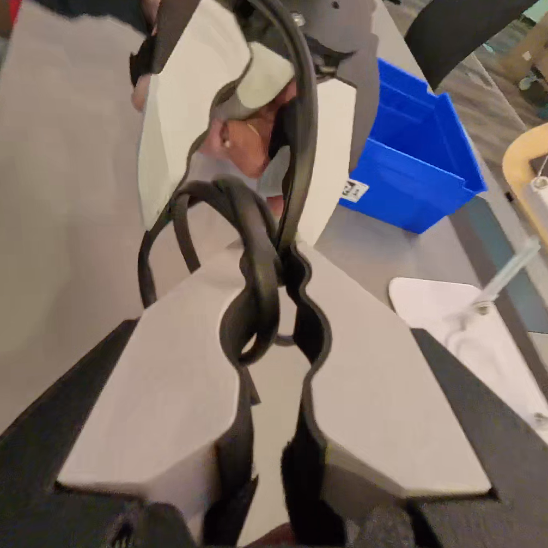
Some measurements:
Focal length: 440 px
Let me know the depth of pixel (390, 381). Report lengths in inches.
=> 3.2 in.
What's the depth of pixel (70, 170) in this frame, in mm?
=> 401 mm.
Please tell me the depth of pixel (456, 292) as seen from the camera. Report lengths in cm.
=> 54.0 cm.
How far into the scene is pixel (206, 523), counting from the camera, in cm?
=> 28.0 cm.
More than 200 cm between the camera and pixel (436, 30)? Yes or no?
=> No.
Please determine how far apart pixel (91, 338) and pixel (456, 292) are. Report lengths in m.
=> 0.421 m.
